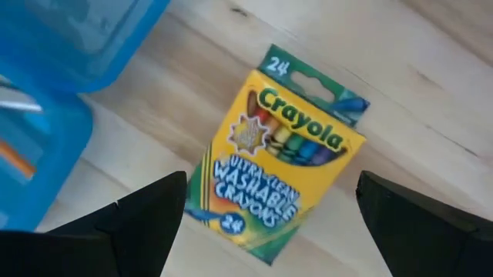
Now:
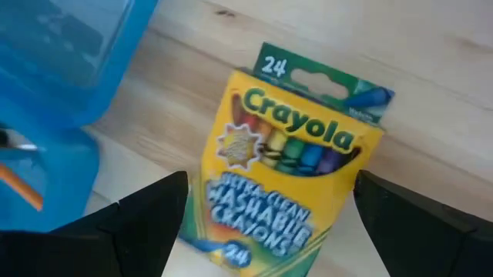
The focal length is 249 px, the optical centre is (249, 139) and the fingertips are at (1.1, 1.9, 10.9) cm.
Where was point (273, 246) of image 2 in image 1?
[265, 218]
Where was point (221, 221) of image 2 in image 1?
[223, 195]
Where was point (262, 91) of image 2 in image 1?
[276, 91]
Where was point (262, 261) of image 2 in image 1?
[253, 230]
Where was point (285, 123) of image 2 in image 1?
[291, 121]
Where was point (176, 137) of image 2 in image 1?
[174, 115]
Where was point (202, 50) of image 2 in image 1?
[213, 40]
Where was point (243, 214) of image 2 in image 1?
[243, 191]
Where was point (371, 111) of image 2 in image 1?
[350, 115]
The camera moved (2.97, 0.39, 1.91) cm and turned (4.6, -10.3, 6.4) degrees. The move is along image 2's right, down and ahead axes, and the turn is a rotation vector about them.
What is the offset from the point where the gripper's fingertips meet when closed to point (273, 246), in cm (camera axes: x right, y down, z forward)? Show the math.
Match in image 1: (265, 218)
Lens distortion: small
Corrected for the turn = (265, 218) rotated by (-4.6, 10.3, -6.4) degrees = (323, 239)
Parallax in x = 323 - 273 = 50 px
Pixels from centre = 323 - 249 = 74 px
Depth = (focal length * move right - pixels from centre * move ahead) / parallax = (249 * 2.97 - 74 * 1.91) / 50 = (739.53 - 141.34) / 50 = 598.19 / 50 = 12.0 cm
Right of the camera = (x - centre x) * depth / focal length = (273 - 249) * 12.0 / 249 = 1.2 cm
Down from the camera = (y - centre y) * depth / focal length = (246 - 139) * 12.0 / 249 = 5.2 cm
From the fingertips = (right, down, depth) - fingertips = (1.2, 5.2, 12.0) - (1.1, 1.9, 10.9) = (0.1, 3.3, 1.1) cm
Between the fingers? no
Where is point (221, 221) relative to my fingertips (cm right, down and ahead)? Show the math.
Match in image 1: (223, 195)
Lens distortion: small
Corrected for the turn = (223, 195) rotated by (-4.6, 10.3, -6.4) degrees = (275, 217)
Parallax in x = 275 - 221 = 54 px
Pixels from centre = 275 - 249 = 26 px
Depth = (focal length * move right - pixels from centre * move ahead) / parallax = (249 * 2.97 - 26 * 1.91) / 54 = (739.53 - 49.66) / 54 = 689.87 / 54 = 12.8 cm
Right of the camera = (x - centre x) * depth / focal length = (221 - 249) * 12.8 / 249 = -1.4 cm
Down from the camera = (y - centre y) * depth / focal length = (221 - 139) * 12.8 / 249 = 4.2 cm
From the fingertips = (right, down, depth) - fingertips = (-1.4, 4.2, 12.8) - (1.1, 1.9, 10.9) = (-2.5, 2.3, 1.9) cm
Between the fingers? no
